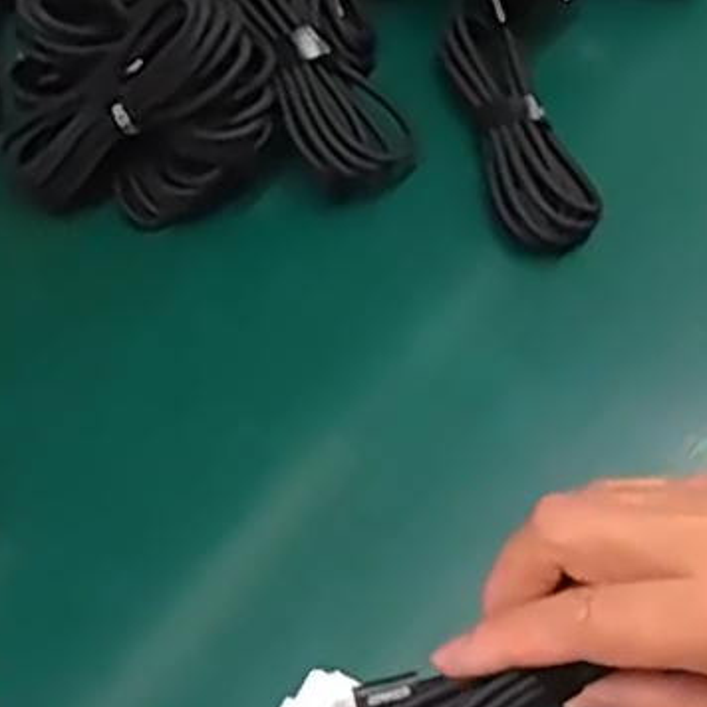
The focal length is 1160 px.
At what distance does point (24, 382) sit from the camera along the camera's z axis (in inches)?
17.83

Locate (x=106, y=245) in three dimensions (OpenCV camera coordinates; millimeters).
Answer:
(-93, -40, 470)

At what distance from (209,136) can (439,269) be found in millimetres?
98

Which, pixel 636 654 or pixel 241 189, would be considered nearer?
pixel 636 654

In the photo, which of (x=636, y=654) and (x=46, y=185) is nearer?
(x=636, y=654)

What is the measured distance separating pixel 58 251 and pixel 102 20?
8.6 cm

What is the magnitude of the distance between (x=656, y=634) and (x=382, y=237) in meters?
0.222

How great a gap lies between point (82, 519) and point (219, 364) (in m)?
0.075

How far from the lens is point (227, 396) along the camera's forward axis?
17.40 inches

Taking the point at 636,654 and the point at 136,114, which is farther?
the point at 136,114

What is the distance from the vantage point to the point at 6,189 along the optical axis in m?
0.480

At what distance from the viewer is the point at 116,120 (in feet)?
1.435

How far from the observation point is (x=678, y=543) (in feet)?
0.954

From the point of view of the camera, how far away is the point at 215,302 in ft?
1.498

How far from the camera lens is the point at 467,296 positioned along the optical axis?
17.88 inches

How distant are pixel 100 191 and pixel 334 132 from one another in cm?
9.3

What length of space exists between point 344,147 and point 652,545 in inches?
8.65

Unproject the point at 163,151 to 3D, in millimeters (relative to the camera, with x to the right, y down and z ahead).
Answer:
(-68, -73, 453)

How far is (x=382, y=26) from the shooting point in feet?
1.639

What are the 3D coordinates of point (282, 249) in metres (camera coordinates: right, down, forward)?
(-0.026, -0.039, 0.460)

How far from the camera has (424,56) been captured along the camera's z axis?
487 millimetres
